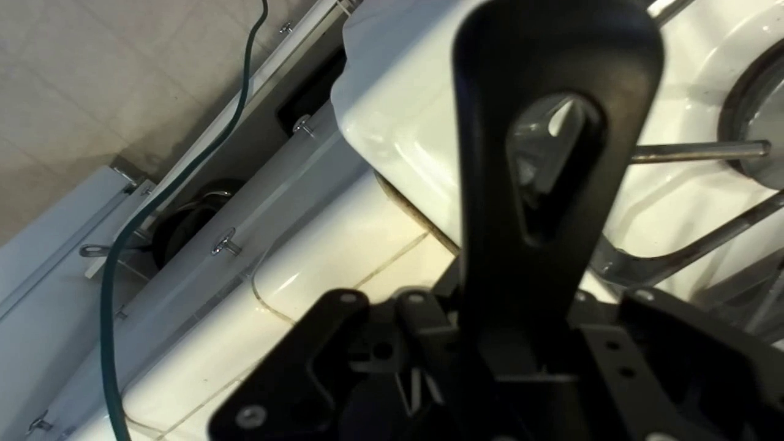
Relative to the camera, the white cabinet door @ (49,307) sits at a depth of 0.826 m.
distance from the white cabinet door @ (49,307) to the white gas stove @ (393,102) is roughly 0.913 m
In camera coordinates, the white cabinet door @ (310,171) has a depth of 0.420 m.
